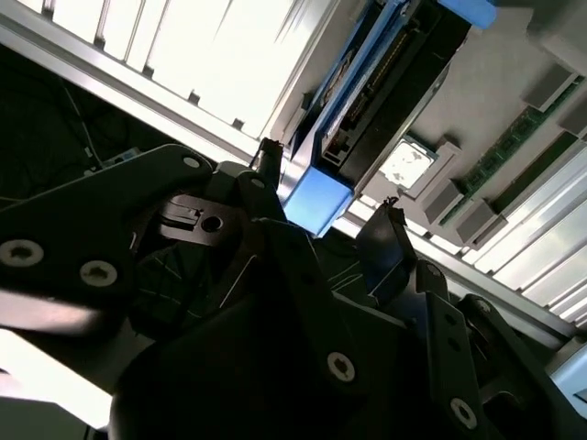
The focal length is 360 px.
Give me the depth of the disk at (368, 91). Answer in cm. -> I'd say 13.2cm.
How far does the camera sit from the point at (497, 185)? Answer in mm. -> It's about 297mm away.
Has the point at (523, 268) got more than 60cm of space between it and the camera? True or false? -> False
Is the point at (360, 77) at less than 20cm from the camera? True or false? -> True
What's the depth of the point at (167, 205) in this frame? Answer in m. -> Depth: 0.095m.
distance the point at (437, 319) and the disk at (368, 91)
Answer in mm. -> Roughly 83mm.
